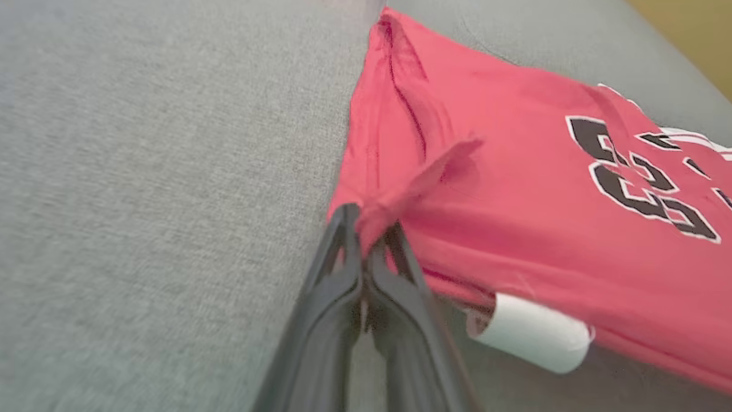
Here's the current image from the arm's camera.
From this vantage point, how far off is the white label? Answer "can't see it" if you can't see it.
roughly 4.5 inches
